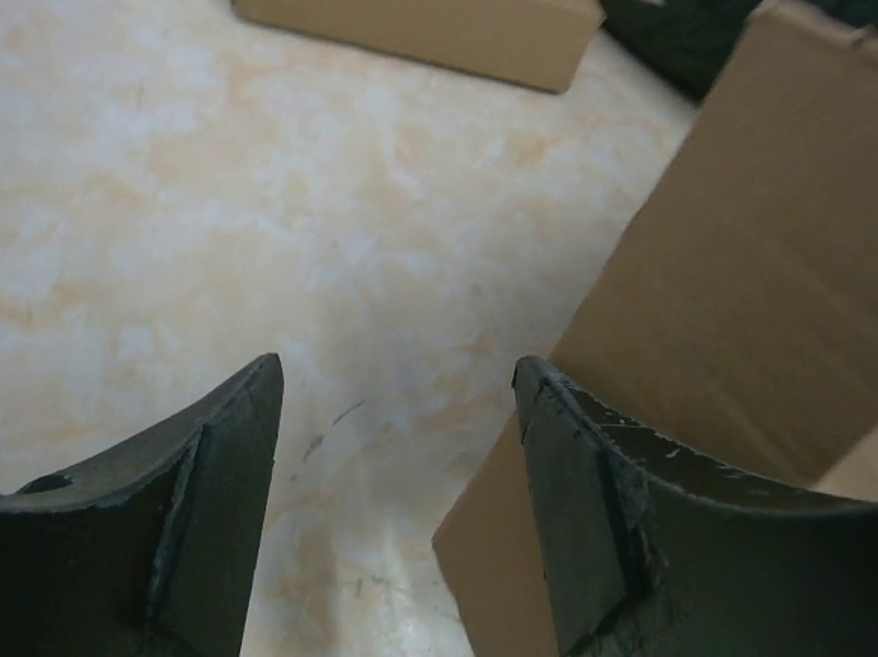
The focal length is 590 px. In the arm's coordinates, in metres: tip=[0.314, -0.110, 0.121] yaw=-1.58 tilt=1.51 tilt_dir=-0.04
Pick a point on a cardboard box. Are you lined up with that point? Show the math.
Cardboard box: at (487, 3)
Where the gripper would land if lowered straight down: (309, 496)
Gap right in the picture ~ 0.076 m
Gap up in the picture ~ 0.322 m
Picture right, in the arm's axes = (cos(yaw), sin(yaw)) = (cos(-1.58), sin(-1.58)) = (-0.009, -1.000)
Picture up, in the arm's axes = (-sin(yaw), cos(yaw)) = (1.000, -0.009)
Move = gap right * picture right + gap up * picture up = 0.076 * (-0.009, -1.000) + 0.322 * (1.000, -0.009) = (0.321, -0.079) m
New position = tip + move = (0.314, -0.110) + (0.321, -0.079) = (0.635, -0.189) m
Distance to move = sqrt(0.321**2 + (-0.079)**2) = 0.331 m
Lined up (within 0.02 m)? 0.331 >= 0.02, so no
